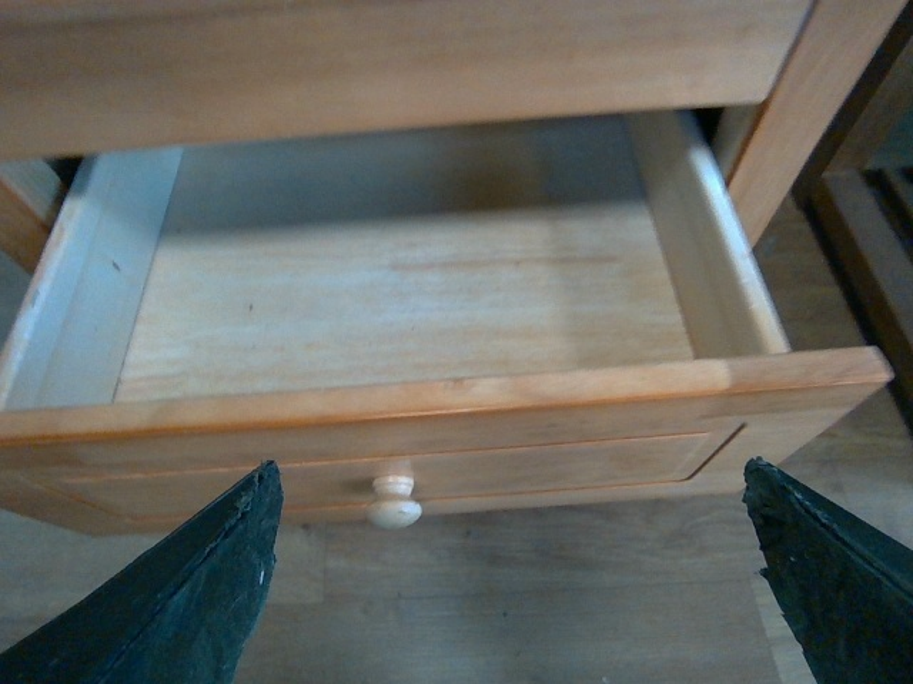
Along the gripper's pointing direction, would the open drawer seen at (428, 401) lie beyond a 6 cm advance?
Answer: Yes
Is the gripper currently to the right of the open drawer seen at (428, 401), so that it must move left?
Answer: Yes
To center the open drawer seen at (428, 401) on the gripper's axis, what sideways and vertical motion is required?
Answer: 1.8 cm left and 4.7 cm down
